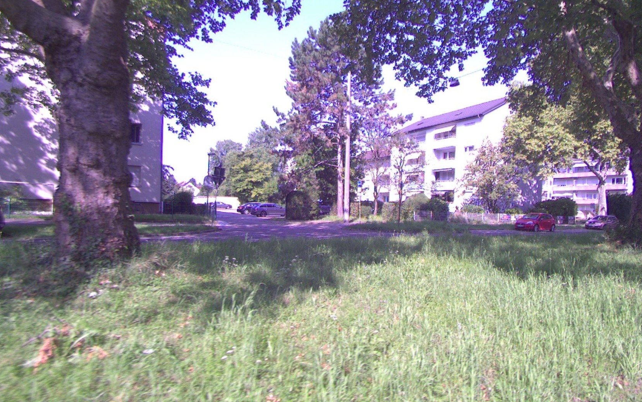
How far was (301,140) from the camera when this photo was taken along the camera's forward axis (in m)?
32.1

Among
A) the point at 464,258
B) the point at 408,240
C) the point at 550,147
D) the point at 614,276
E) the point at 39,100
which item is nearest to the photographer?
the point at 614,276

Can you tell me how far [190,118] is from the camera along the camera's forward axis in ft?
65.8

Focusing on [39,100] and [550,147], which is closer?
[39,100]

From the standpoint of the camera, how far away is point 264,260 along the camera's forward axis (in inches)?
241

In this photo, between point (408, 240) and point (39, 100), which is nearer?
point (408, 240)

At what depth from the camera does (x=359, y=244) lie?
873cm

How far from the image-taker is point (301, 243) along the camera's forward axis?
8.44 metres

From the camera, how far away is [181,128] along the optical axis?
65.6 feet

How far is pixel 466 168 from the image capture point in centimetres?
4055

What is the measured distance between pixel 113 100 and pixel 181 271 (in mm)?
2171

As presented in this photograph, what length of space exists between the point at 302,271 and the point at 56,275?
2.92m

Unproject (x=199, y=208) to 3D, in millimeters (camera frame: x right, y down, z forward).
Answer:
(-8698, 507, 27560)

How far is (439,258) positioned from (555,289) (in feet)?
9.03

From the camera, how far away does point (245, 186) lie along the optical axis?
7215 cm

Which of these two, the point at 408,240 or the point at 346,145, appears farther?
the point at 346,145

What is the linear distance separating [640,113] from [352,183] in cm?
2264

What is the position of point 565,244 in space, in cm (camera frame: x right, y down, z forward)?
(701, 120, 1054)

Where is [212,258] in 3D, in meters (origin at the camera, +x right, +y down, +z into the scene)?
(-1.80, 0.92, 6.34)

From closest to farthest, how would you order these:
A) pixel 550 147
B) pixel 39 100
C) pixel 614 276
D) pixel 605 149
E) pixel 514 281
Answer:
pixel 514 281 → pixel 614 276 → pixel 39 100 → pixel 550 147 → pixel 605 149

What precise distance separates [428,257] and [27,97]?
2268 centimetres

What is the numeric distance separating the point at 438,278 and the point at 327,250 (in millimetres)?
2846

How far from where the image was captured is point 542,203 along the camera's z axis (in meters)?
43.7
